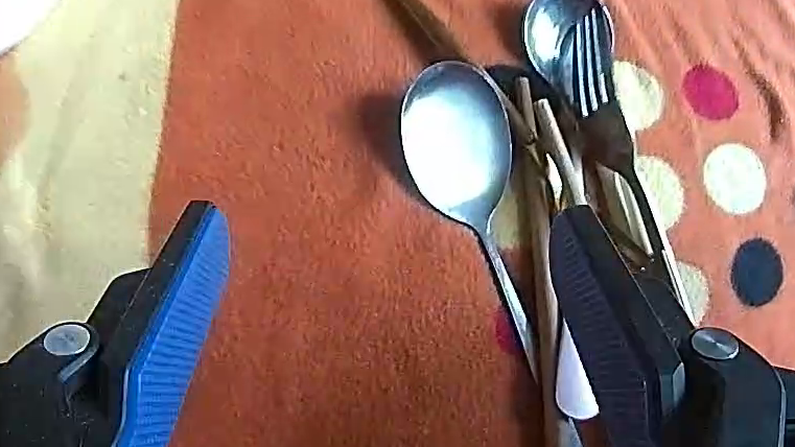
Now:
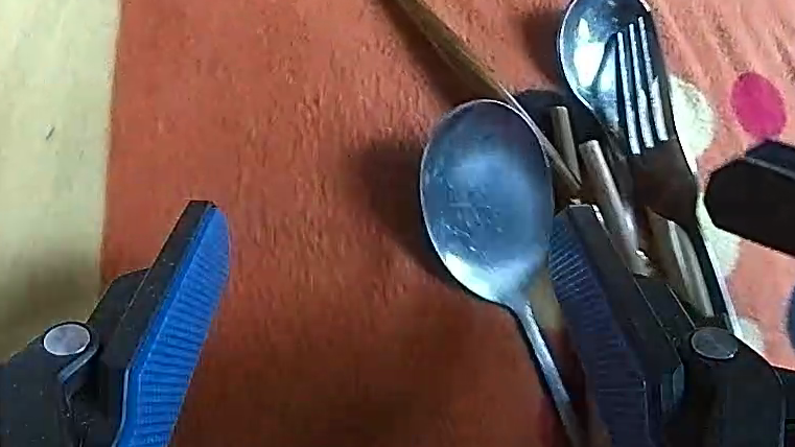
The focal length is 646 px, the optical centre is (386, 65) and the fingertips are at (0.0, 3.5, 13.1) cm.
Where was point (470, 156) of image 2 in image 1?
[441, 105]
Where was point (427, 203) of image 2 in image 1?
[407, 139]
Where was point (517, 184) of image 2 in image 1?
[480, 130]
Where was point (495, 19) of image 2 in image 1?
[473, 9]
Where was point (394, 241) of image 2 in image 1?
[381, 167]
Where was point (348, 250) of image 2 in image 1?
[345, 172]
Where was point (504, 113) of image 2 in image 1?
[469, 74]
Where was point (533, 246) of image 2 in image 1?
[494, 181]
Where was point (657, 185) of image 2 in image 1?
[604, 145]
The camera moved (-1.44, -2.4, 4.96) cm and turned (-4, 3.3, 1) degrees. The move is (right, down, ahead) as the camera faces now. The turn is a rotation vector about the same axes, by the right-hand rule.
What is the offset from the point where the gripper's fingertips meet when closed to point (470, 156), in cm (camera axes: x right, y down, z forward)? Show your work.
Same point in image 1: (441, 105)
Lens distortion: small
With the camera's turn undone = (441, 105) rotated by (4, -3.3, -1) degrees = (404, 59)
Parallax in y = 59 - 156 = -97 px
Pixels from centre = 59 - 65 = -6 px
Depth = (focal length * move down - pixels from centre * move ahead) / parallax = (646 * (-2.4) - (-6) * 4.96) / (-97) = (-1550.4 - (-29.76)) / (-97) = -1520.64 / (-97) = 15.7 cm
Right of the camera = (x - centre x) * depth / focal length = (470 - 386) * 15.7 / 646 = 2.0 cm
Down from the camera = (y - centre y) * depth / focal length = (156 - 65) * 15.7 / 646 = 2.2 cm
Offset = (right, down, depth) - fingertips = (2.0, 2.2, 15.7) - (0.0, 3.5, 13.1) = (2.0, -1.3, 2.6) cm
Between the fingers? no
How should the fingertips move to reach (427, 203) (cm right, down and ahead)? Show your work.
Same point in image 1: (407, 139)
Lens distortion: small
With the camera's turn undone = (407, 139) rotated by (4, -3.3, -1) degrees = (371, 94)
Parallax in y = 94 - 203 = -109 px
Pixels from centre = 94 - 65 = 29 px
Depth = (focal length * move down - pixels from centre * move ahead) / parallax = (646 * (-2.4) - 29 * 4.96) / (-109) = (-1550.4 - 143.84) / (-109) = -1694.24 / (-109) = 15.5 cm
Right of the camera = (x - centre x) * depth / focal length = (427 - 386) * 15.5 / 646 = 1.0 cm
Down from the camera = (y - centre y) * depth / focal length = (203 - 65) * 15.5 / 646 = 3.3 cm
Offset = (right, down, depth) - fingertips = (1.0, 3.3, 15.5) - (0.0, 3.5, 13.1) = (1.0, -0.2, 2.4) cm
Between the fingers? no
